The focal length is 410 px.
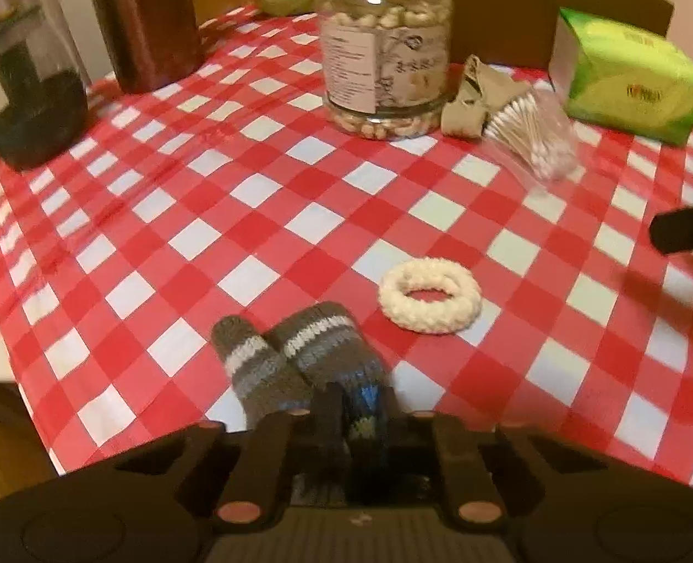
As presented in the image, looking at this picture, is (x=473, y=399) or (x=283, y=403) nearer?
(x=283, y=403)

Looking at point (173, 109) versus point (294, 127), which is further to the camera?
point (173, 109)

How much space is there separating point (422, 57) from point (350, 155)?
0.291 feet

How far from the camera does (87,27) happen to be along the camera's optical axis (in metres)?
0.77

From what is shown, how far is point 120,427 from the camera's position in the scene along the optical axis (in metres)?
0.18

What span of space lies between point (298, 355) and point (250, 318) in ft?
0.19

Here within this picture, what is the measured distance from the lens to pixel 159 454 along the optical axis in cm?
7.8

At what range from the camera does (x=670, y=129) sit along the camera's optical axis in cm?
26.5

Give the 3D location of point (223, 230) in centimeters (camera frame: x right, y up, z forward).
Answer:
(-7.8, 3.3, 25.2)

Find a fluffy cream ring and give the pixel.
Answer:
(430, 295)

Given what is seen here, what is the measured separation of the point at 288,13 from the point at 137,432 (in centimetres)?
53.9

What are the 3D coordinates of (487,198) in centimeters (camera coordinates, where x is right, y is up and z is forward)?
(9.2, 5.5, 25.5)

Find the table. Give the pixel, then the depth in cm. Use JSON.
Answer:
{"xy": [262, 168], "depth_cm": 28.6}

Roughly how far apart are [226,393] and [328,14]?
0.25 meters

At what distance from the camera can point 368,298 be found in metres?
0.21

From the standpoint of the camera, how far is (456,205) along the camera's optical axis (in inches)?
9.94

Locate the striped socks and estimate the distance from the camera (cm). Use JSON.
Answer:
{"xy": [295, 355], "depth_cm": 16.5}

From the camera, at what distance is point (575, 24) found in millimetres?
259

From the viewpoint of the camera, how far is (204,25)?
1.665 feet

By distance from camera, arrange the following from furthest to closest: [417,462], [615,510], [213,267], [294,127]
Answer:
[294,127] > [213,267] > [417,462] > [615,510]
